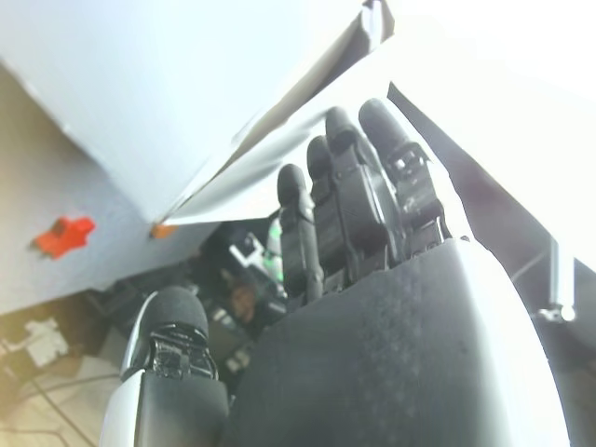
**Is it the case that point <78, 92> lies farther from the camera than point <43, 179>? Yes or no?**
No

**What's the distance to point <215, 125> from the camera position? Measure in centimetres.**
Approx. 13.0cm

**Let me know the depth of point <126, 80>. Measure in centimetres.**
Approx. 13.3cm

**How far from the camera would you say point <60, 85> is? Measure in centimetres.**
Approx. 13.8cm

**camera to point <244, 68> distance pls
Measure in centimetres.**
Approx. 12.7cm

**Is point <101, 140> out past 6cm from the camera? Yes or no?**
Yes

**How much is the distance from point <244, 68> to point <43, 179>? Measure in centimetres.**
Approx. 27.6cm

